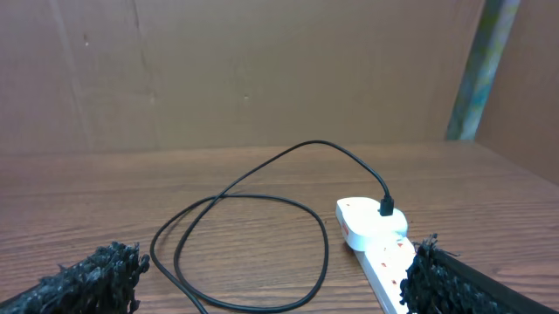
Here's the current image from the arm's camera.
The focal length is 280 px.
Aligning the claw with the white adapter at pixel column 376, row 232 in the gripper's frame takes 0.11 metres right and 0.13 metres down.
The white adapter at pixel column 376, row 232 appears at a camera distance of 0.31 metres.
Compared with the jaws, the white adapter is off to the right.
